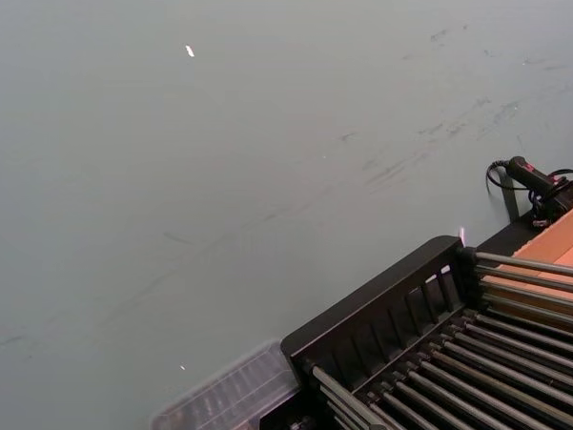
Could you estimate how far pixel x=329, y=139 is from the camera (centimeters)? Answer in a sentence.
The depth of pixel x=329, y=139 is 42.3 centimeters.
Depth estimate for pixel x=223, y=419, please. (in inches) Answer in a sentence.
From where the picture was taken, pixel x=223, y=419 is about 14.6 inches away.
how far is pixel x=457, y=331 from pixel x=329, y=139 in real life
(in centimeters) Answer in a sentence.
Measured point to point, pixel x=329, y=139 and pixel x=457, y=331 are 24.6 centimeters apart.
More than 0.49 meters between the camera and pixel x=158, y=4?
No.
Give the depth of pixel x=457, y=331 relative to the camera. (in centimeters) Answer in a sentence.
From the viewpoint of this photo, pixel x=457, y=331 is 39.1 centimeters away.
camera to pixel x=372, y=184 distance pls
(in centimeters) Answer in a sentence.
In this image, the depth of pixel x=372, y=184 is roughly 45.8 centimeters.
